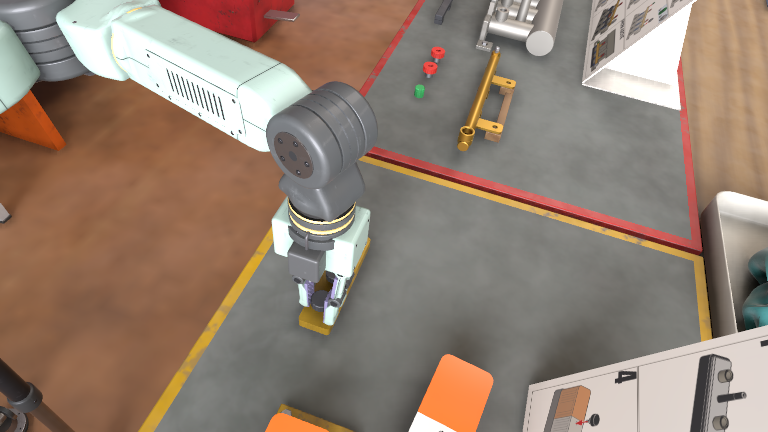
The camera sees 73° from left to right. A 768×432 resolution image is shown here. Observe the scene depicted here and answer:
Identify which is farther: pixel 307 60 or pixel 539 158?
pixel 307 60

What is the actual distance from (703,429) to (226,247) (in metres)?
1.502

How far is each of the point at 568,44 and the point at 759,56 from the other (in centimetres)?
49.0

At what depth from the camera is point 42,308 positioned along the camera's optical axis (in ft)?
4.902

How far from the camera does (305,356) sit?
1.967 feet

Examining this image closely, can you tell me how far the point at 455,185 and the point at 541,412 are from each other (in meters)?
0.367

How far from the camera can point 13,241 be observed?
1.635 metres

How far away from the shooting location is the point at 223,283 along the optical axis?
1606 millimetres

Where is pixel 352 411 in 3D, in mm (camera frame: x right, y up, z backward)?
(-34, -212, -563)

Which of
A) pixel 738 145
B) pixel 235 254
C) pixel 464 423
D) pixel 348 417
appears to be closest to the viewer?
pixel 464 423

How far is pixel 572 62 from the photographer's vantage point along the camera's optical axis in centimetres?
108.7

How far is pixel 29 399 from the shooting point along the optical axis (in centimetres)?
91.9

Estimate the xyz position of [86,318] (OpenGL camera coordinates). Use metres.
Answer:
(-0.853, -0.294, -1.487)

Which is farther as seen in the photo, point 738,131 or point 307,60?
point 307,60

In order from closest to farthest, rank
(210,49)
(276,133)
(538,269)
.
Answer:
(276,133), (210,49), (538,269)

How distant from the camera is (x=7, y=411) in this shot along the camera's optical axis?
48.59 inches

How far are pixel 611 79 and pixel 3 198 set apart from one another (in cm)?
188.6

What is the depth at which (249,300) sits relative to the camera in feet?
2.104

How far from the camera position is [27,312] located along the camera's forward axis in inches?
58.34

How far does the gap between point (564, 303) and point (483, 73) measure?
52.8cm

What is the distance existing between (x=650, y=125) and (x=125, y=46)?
87.9cm

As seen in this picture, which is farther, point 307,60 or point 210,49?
point 307,60

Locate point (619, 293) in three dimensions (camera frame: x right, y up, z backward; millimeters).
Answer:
(319, -105, -702)
